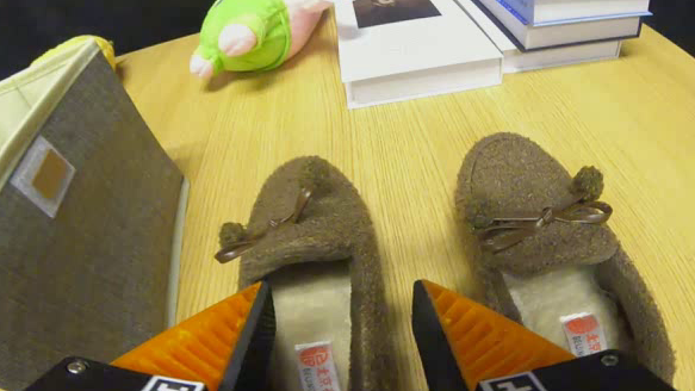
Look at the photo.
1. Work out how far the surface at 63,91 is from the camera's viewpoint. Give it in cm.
16.6
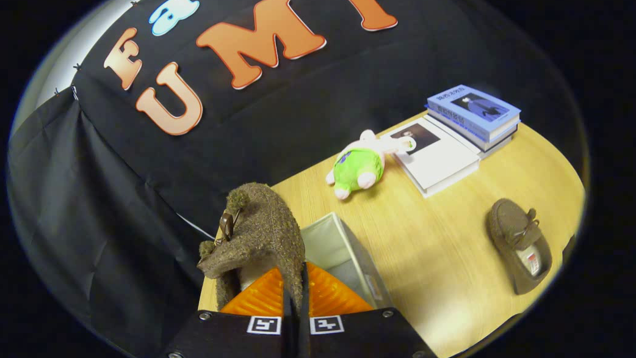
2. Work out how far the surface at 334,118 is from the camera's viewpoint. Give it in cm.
71.1
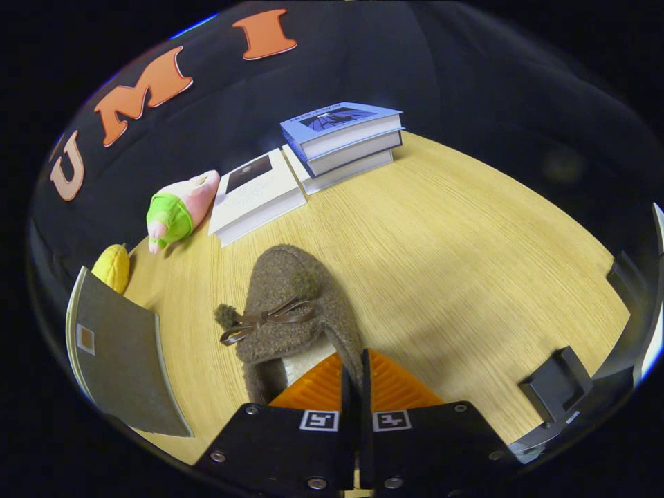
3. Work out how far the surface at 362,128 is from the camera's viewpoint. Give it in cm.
28.7
